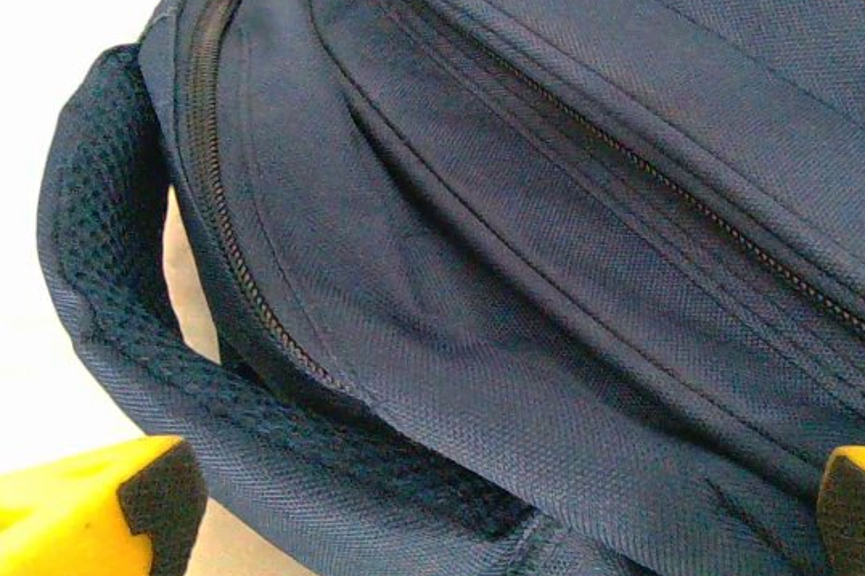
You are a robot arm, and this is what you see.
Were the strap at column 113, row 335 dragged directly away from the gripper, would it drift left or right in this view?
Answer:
left
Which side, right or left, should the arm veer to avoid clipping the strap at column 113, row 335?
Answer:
right
